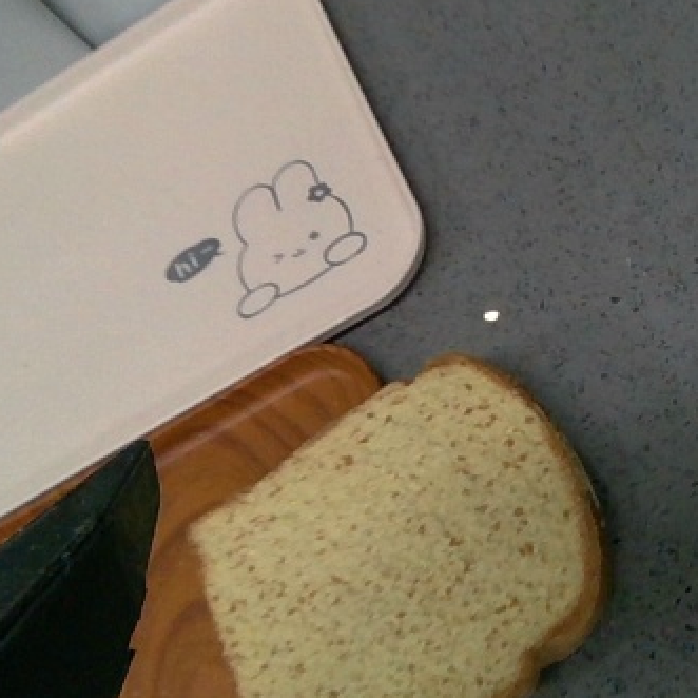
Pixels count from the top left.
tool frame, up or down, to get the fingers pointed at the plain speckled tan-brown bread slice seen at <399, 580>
Down.
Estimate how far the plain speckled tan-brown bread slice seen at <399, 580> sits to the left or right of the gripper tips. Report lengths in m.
0.014 m left.
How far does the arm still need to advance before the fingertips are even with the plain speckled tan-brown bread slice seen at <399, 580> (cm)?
~10.6 cm.
